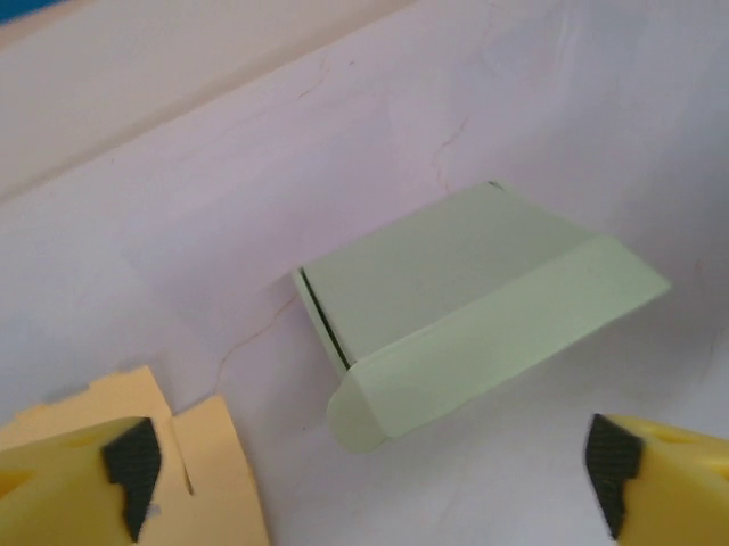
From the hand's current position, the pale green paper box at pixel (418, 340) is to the right.
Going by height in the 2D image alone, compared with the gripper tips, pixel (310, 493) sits lower.
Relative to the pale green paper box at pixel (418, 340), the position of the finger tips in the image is lower.
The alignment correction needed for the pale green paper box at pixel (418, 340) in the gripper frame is 0.02m to the right and 0.04m down.
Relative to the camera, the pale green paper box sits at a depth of 0.20m.
